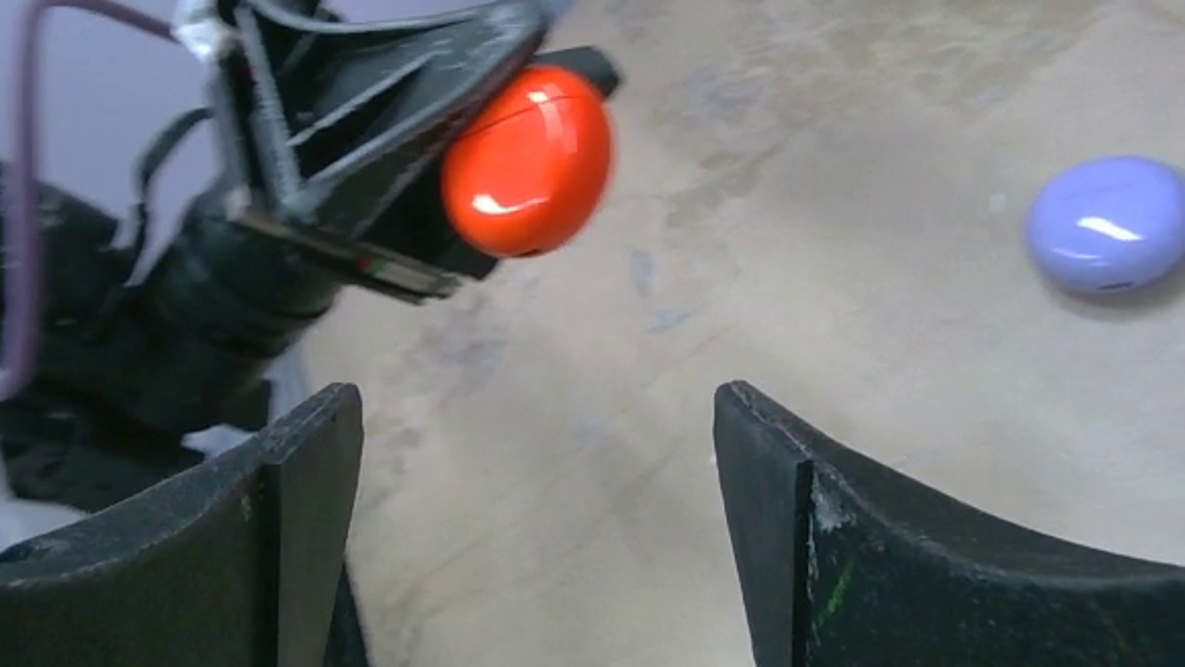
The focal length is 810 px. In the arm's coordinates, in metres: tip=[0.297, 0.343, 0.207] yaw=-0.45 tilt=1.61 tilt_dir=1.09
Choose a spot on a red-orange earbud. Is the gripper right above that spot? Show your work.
Red-orange earbud: at (527, 168)
Spot straight below the gripper: (943, 654)
Error right in the image ≈ 0.000 m
Error up in the image ≈ 0.064 m
Image right, in the arm's axes = (cos(yaw), sin(yaw)) = (cos(-0.45), sin(-0.45)) = (0.900, -0.435)
Image up, in the arm's axes = (-sin(yaw), cos(yaw)) = (0.435, 0.900)
Move = error right × image right + error up × image up = 0.000 × (0.900, -0.435) + 0.064 × (0.435, 0.900) = (0.028, 0.058) m
Goal = tip + move = (0.297, 0.343) + (0.028, 0.058) = (0.325, 0.401) m
Distance to move = √(0.028² + 0.058²) = 0.064 m
Lined up (within 0.02 m)? 0.064 ≥ 0.02, so no
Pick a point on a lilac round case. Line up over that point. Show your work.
Lilac round case: at (1106, 228)
Spot straight below the gripper: (943, 654)
Error right in the image ≈ 0.101 m
Error up in the image ≈ 0.106 m
Image right, in the arm's axes = (cos(yaw), sin(yaw)) = (cos(-0.45), sin(-0.45)) = (0.900, -0.435)
Image up, in the arm's axes = (-sin(yaw), cos(yaw)) = (0.435, 0.900)
Move = error right × image right + error up × image up = 0.101 × (0.900, -0.435) + 0.106 × (0.435, 0.900) = (0.137, 0.051) m
Goal = tip + move = (0.297, 0.343) + (0.137, 0.051) = (0.434, 0.394) m
Distance to move = √(0.137² + 0.051²) = 0.146 m
Lined up already (within 0.02 m)? 0.146 ≥ 0.02, so no
